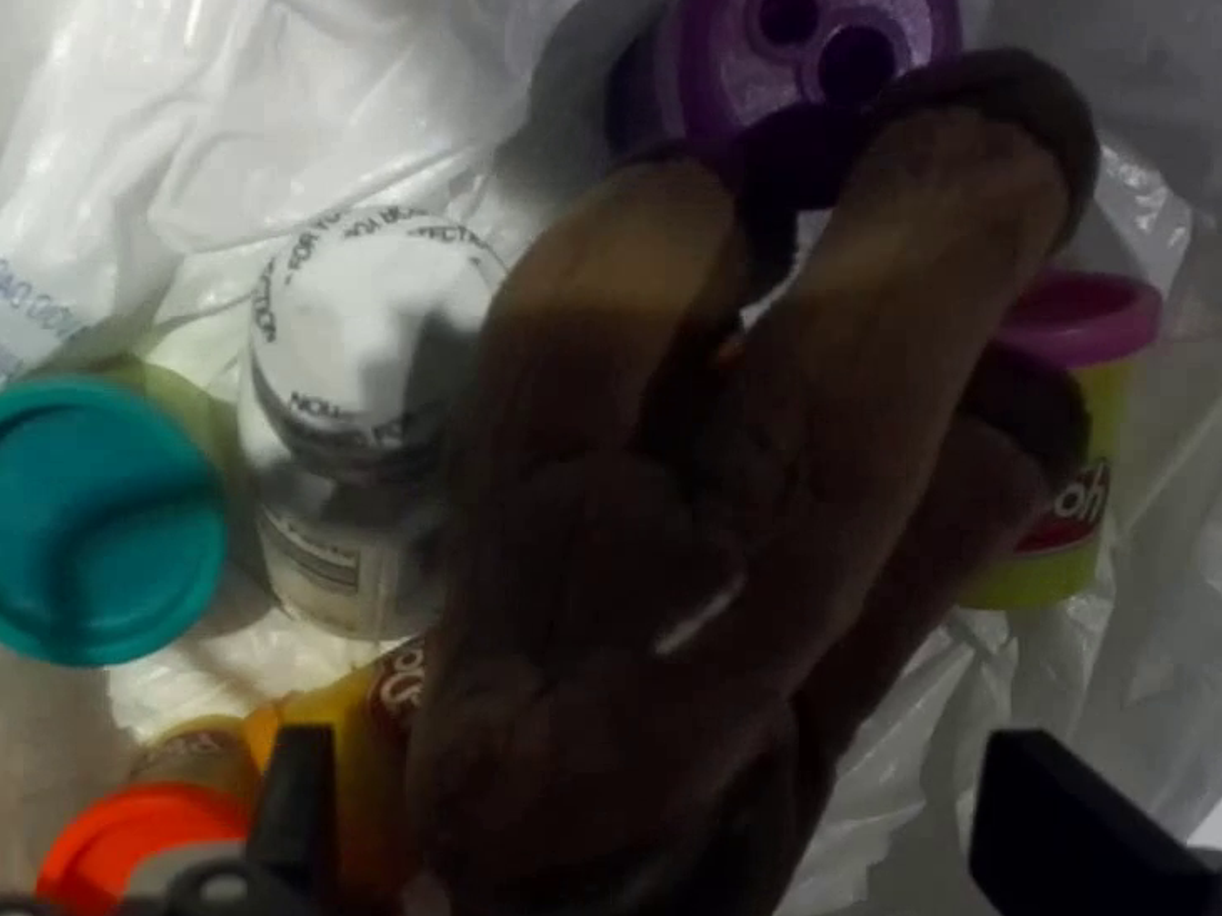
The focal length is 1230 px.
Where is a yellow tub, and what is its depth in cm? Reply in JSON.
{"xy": [358, 729], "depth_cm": 24.2}
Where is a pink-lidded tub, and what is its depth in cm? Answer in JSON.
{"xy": [1085, 323], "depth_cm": 20.9}
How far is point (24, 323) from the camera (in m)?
0.213
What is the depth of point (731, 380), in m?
0.150
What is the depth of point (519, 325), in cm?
15.9
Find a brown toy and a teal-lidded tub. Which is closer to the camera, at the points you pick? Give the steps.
Brown toy: at (590, 580), depth ≈ 15.0 cm
Teal-lidded tub: at (72, 524), depth ≈ 21.0 cm
Compare the depths: 15.0 < 21.0
Closer to the camera: brown toy
